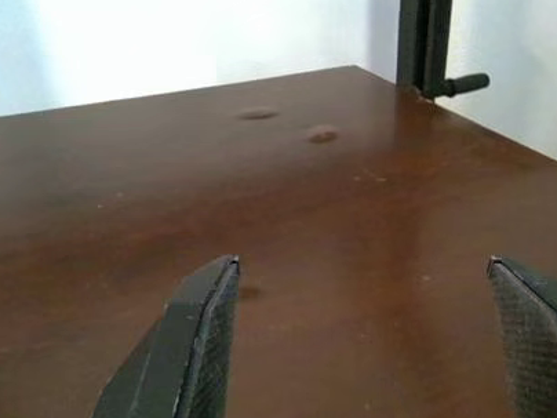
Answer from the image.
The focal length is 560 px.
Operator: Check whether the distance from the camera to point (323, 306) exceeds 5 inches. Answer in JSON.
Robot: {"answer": true}
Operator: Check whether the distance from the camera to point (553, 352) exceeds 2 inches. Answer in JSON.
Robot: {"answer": true}
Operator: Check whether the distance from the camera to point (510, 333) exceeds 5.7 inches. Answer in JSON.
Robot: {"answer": false}
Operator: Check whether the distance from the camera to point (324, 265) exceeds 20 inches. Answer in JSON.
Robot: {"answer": false}
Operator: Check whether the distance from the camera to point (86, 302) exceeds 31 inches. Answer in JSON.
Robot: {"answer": false}
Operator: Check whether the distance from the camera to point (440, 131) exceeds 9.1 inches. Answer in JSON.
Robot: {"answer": true}
